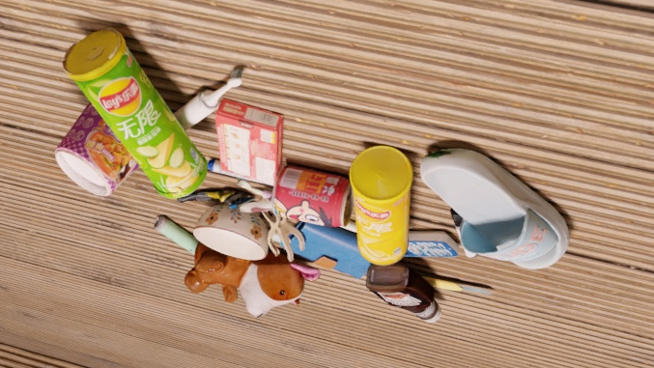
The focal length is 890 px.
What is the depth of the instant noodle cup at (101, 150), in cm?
108.9
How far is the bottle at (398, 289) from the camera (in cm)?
134.5
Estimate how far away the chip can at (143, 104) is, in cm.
100.8
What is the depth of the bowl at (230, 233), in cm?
130.6
